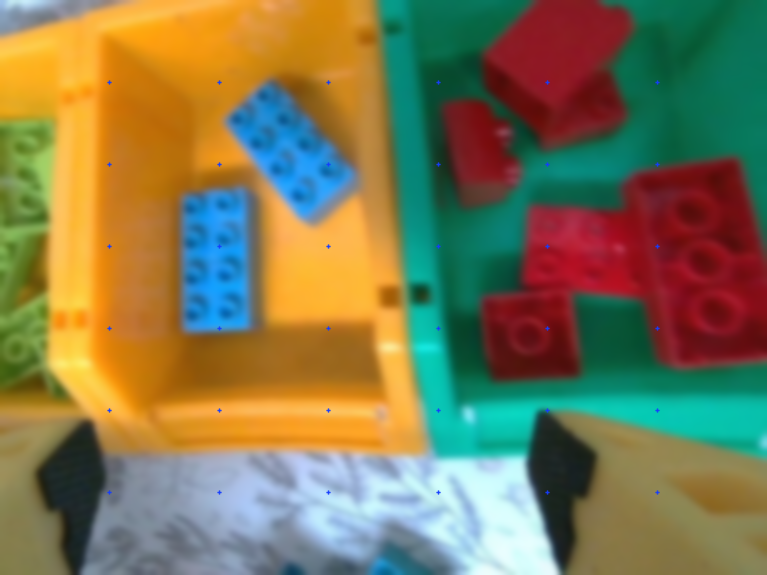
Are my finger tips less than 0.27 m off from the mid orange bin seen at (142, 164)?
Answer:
yes
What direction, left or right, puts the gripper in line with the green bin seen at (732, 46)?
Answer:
Right for the green bin seen at (732, 46).
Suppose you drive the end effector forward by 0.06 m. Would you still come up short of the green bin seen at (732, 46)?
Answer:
yes
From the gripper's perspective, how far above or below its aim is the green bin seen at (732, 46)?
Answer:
Nudge it 0.04 m up.
